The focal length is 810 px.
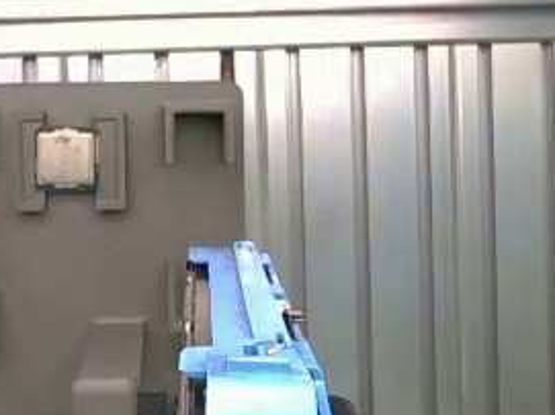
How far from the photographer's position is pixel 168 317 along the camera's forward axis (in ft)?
1.589

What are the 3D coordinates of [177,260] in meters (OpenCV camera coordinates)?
(-0.061, 0.031, 0.490)

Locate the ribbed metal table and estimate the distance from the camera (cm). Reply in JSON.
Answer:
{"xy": [531, 234], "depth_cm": 52.9}

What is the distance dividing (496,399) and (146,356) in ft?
0.729

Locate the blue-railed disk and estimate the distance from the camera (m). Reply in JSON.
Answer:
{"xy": [242, 315], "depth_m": 0.179}

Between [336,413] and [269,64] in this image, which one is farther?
[269,64]

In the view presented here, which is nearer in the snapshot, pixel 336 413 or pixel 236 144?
pixel 336 413

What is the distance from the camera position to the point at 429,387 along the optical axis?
1.742ft

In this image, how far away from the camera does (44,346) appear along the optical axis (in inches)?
19.16

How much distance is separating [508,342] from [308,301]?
130 mm

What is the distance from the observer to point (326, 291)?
0.515m

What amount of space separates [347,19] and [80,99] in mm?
170

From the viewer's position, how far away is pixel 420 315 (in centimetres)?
52.5

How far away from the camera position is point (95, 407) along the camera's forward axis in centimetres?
35.4

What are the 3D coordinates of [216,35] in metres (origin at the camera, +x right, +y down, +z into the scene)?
(-0.038, -0.105, 0.486)

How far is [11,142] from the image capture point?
0.463m

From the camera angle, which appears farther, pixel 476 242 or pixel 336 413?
pixel 476 242

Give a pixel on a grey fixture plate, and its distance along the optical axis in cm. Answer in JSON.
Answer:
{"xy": [50, 303], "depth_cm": 48.3}

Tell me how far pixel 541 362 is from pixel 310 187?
0.186 m

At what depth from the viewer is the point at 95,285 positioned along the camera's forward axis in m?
0.485
